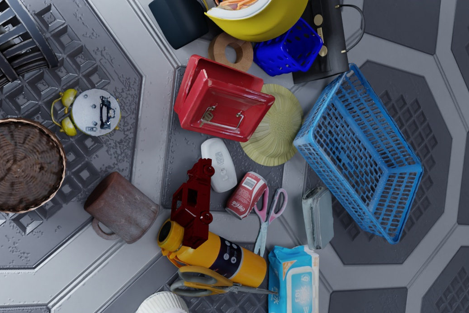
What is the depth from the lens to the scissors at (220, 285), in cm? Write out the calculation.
Edges: (171, 291), (276, 292)
Physical size across the view ~ 21.5 cm
Size in pixels = sqrt((276 - 171)**2 + (292 - 291)**2) = 105 px
Focal length ~ 410 px
Depth = focal length * physical size / size in pixels = 410 * 21.5 / 105 = 84.0 cm
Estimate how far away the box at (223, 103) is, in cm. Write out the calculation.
Edges: (179, 86), (263, 117)
Physical size across the view ~ 17.7 cm
Size in pixels = sqrt((263 - 179)**2 + (117 - 86)**2) = 90 px
Depth = focal length * physical size / size in pixels = 410 * 17.7 / 90 = 80.6 cm
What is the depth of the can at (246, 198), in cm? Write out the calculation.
Edges: (246, 172), (246, 216)
Physical size across the view ~ 9.3 cm
Size in pixels = 216 - 172 = 44 px
Depth = focal length * physical size / size in pixels = 410 * 9.3 / 44 = 86.7 cm
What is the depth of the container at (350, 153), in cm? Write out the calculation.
Edges: (317, 98), (408, 215)
Physical size across the view ~ 34.6 cm
Size in pixels = sqrt((408 - 317)**2 + (215 - 98)**2) = 148 px
Depth = focal length * physical size / size in pixels = 410 * 34.6 / 148 = 95.9 cm
